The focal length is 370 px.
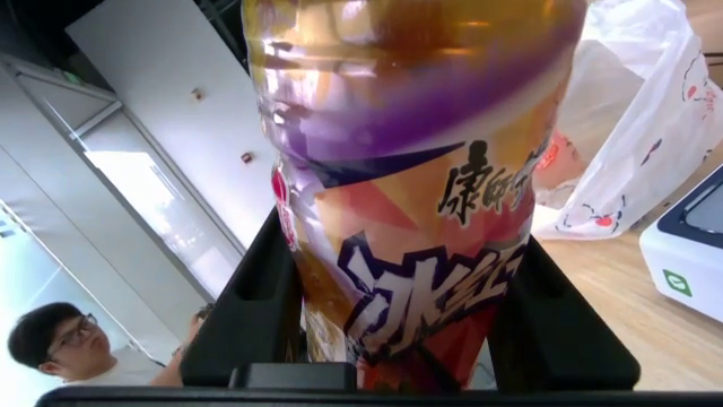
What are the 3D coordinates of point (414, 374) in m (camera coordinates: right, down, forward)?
(0.013, 0.040, 0.086)

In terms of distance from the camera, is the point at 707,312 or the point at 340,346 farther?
the point at 707,312

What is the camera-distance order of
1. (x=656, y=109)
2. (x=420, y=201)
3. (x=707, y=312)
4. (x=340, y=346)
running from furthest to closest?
1. (x=656, y=109)
2. (x=707, y=312)
3. (x=340, y=346)
4. (x=420, y=201)

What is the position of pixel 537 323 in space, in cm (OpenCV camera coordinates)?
(3.6, 2.4, 7.4)

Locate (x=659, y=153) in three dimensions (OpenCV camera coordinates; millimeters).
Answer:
(268, -44, 324)

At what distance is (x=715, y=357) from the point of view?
0.23 m

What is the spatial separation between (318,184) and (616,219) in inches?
15.00

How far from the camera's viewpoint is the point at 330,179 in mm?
66

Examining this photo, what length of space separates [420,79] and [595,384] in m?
0.06

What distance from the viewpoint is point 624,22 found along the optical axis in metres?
0.38

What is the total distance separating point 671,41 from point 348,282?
1.322 ft

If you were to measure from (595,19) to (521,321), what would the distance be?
47.4 centimetres

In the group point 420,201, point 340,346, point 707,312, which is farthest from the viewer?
point 707,312

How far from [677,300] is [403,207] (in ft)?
0.96

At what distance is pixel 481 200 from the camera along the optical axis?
6.7 cm

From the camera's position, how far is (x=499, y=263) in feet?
0.25

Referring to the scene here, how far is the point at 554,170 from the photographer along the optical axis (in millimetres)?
510

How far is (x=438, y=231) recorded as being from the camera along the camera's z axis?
6.8cm

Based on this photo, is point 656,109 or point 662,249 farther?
point 656,109

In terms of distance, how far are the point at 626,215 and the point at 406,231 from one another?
373mm

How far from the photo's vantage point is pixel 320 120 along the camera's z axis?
6.1cm

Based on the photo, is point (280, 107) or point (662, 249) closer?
point (280, 107)

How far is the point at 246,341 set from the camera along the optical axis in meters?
0.07
